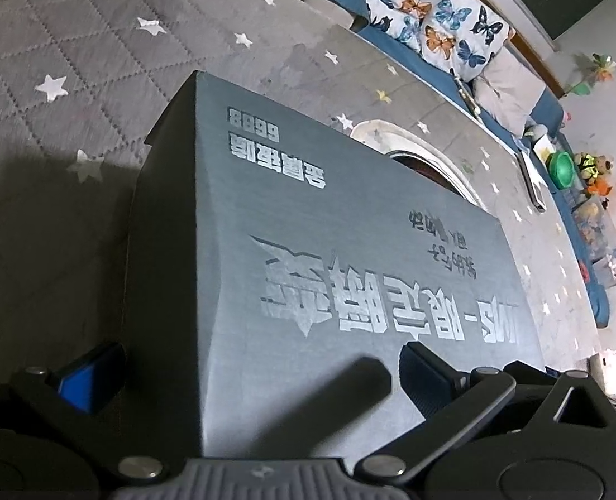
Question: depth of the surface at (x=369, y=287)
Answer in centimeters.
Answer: 16.8 cm

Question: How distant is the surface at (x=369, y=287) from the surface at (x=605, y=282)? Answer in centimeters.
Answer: 294.6 cm

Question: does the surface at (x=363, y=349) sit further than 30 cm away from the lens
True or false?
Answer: false

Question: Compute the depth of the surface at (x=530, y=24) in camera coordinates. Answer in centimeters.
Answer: 270.1 cm

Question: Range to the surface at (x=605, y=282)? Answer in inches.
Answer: 90.8 in

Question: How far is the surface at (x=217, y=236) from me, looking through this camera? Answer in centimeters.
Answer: 13.2 cm

